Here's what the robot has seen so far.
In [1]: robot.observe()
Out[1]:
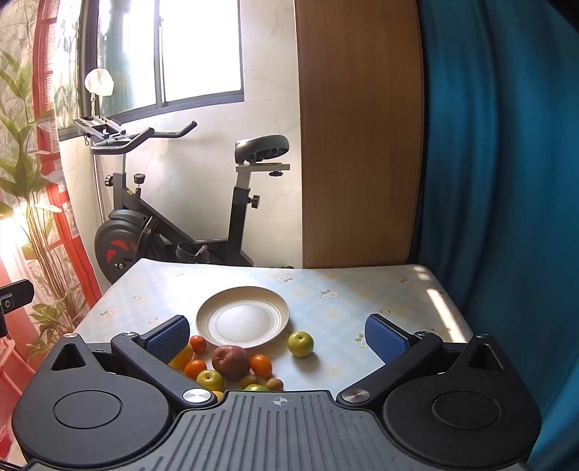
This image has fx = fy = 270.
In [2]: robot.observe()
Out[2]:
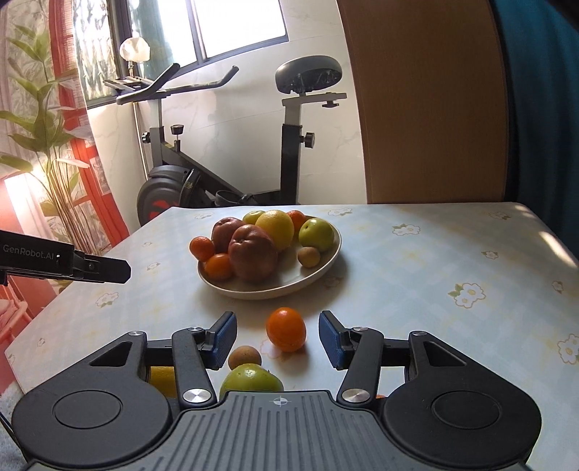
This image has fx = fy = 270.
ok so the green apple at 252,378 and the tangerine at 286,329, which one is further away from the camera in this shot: The tangerine
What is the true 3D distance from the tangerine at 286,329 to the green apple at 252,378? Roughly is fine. Roughly 64 mm
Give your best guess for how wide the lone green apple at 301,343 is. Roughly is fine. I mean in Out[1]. Roughly 48 mm
